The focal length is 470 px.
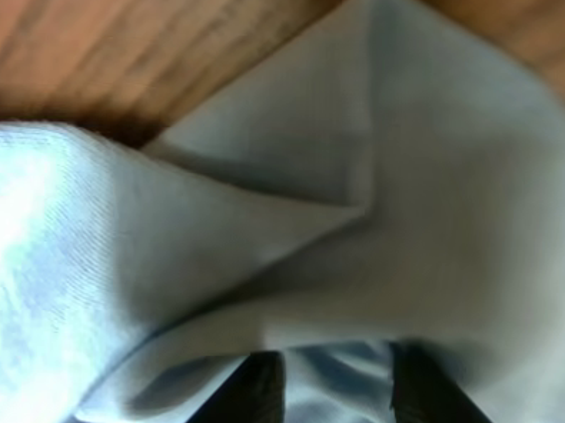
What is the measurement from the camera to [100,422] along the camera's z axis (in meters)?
0.110

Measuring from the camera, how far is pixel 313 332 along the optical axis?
8.8 centimetres

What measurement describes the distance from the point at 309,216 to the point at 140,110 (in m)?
0.033

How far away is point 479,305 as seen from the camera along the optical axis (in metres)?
0.083

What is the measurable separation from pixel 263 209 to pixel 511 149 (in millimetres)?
43

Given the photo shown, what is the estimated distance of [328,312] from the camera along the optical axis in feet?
0.285

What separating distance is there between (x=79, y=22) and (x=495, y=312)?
87 mm

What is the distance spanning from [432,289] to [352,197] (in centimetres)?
2.3

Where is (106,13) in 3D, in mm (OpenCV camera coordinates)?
(-26, -30, 73)

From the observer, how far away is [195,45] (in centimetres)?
7.3

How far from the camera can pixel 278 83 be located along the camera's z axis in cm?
7.3

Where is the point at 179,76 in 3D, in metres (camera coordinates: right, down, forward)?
(-0.016, -0.022, 0.076)

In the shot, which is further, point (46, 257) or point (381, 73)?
point (46, 257)

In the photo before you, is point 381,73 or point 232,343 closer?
point 381,73

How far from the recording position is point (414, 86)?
0.231 ft

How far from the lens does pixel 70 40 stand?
76mm

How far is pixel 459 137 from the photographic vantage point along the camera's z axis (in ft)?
0.239

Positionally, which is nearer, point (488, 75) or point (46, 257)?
point (488, 75)

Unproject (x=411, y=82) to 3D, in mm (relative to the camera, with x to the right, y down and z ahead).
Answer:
(20, -20, 70)

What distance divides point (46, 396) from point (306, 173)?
0.078 meters

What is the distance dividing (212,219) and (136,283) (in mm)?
20
